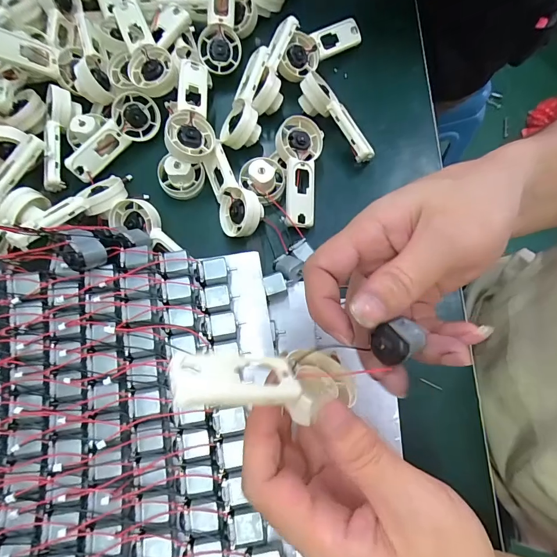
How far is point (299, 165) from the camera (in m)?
0.29
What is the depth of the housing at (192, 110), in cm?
30.8
